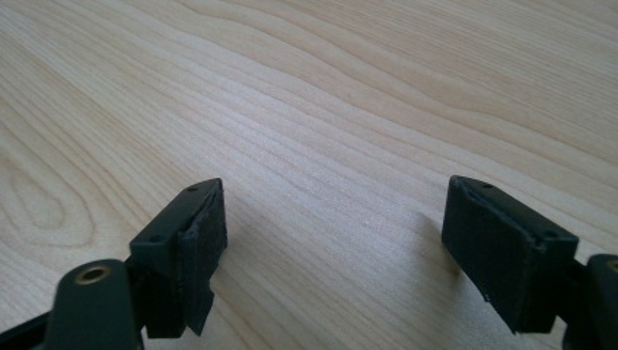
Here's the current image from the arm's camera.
Query: Tell me how far into the scene the spot at pixel (69, 32) sits, measured from the camera. Answer in cm. Round it. Reply in plain English.
Result: The camera is 16 cm from the spot at pixel (69, 32).
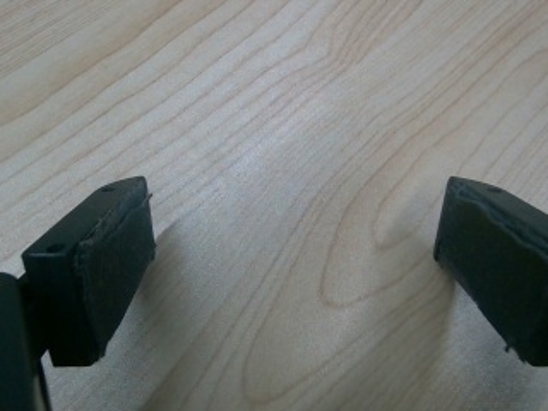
Query: Tell me how far into the scene the spot at pixel (365, 357) sits, measured from the camera. Answer in cm. Round it. Reply in plain English.
Result: The camera is 9 cm from the spot at pixel (365, 357).
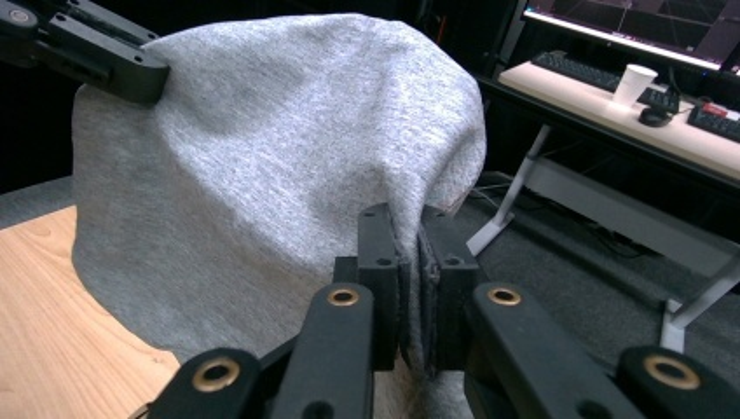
Query: Tell me how far into the scene the spot at pixel (609, 171) sits, measured from the camera. Answer in cm. Round it. Reply in plain English.
Result: The camera is 164 cm from the spot at pixel (609, 171).
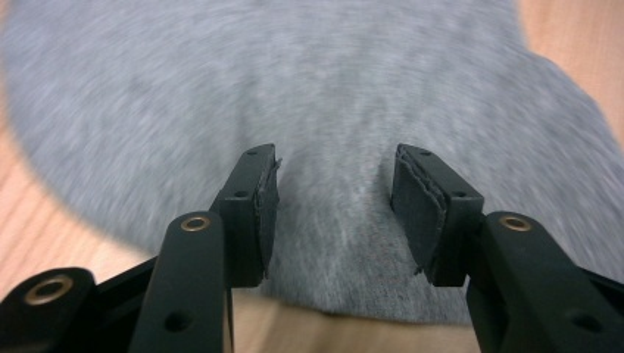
Query: Tell me how far into the scene the spot at pixel (274, 334) sits, measured from the camera. Answer in cm. Round it. Reply in plain English.
Result: The camera is 13 cm from the spot at pixel (274, 334).
